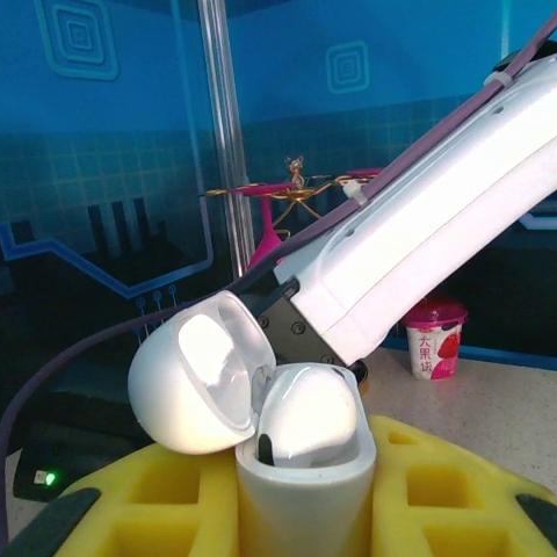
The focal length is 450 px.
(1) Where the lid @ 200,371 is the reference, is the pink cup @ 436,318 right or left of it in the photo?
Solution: right
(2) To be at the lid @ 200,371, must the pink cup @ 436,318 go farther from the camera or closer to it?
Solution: closer
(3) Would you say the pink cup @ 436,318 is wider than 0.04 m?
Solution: Yes.
